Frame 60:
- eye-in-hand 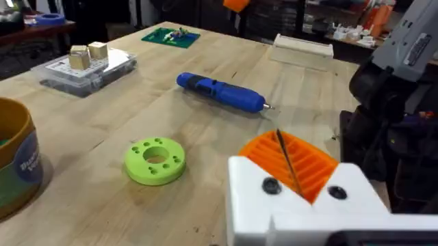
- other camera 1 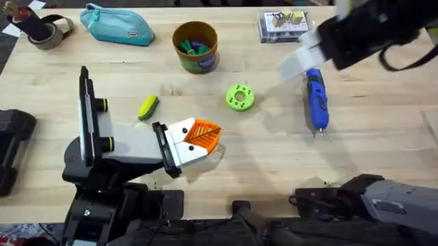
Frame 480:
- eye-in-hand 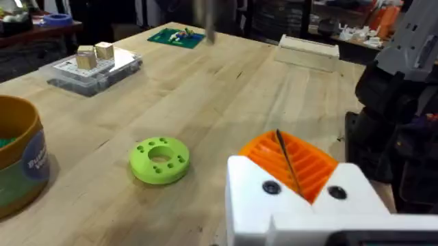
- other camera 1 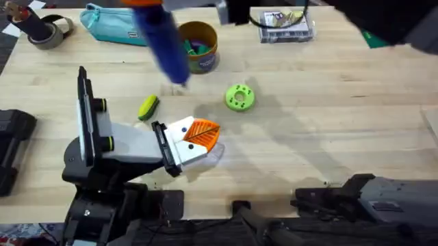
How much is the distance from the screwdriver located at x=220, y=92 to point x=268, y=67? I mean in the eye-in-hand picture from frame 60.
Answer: approx. 285 mm
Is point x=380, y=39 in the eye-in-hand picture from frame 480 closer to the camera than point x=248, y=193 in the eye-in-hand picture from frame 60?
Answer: no
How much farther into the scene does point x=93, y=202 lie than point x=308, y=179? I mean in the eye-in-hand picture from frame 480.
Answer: approx. 195 mm
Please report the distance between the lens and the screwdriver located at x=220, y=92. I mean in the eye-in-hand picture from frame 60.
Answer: approx. 529 mm
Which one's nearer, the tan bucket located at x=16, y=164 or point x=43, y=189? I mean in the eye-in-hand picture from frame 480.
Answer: the tan bucket located at x=16, y=164
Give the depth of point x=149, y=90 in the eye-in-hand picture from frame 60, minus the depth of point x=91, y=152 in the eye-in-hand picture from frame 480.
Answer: 174 mm
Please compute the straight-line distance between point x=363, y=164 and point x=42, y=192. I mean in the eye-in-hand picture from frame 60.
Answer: approx. 476 mm
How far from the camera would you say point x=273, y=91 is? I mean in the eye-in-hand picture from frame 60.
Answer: approx. 628 mm
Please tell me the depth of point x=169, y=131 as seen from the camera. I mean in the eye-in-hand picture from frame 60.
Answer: approx. 457 mm
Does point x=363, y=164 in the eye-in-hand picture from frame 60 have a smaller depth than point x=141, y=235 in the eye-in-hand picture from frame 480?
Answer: no
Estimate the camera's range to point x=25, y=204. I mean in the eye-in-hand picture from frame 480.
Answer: approx. 306 mm
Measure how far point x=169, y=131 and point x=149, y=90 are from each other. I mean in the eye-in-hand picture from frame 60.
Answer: approx. 157 mm
